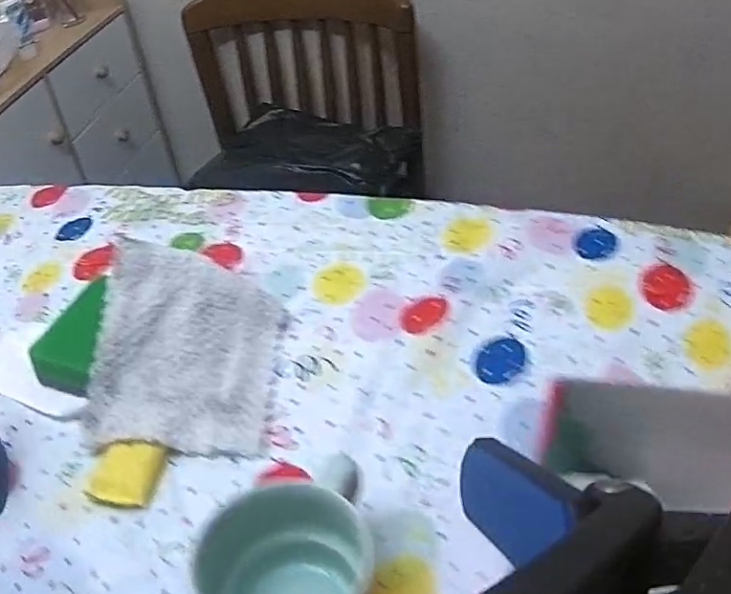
> the depth at the polka-dot tablecloth near [589, 315]?
Options: 521 millimetres | 289 millimetres
521 millimetres
> Which of point [90, 399] and the cluttered sideboard near [25, 85] is at the front, depth-wise?
Options: the cluttered sideboard near [25, 85] | point [90, 399]
point [90, 399]
> how far is the grey cloth near [183, 367] from the cluttered sideboard near [25, 85] in real life
Options: 749 millimetres | 395 millimetres | 208 millimetres | 1422 millimetres
749 millimetres
> Does the camera see the green mug near [283, 568] at a greater distance than the grey cloth near [183, 367]?
Options: No | Yes
No
> What's the camera depth reading for point [444, 345]?
Options: 814 millimetres | 2024 millimetres | 1284 millimetres | 516 millimetres
516 millimetres
> Please compare the wooden chair near [307, 76] and the green sponge near [68, 343] and say which is nearer to the camera.
Options: the wooden chair | the green sponge
the green sponge
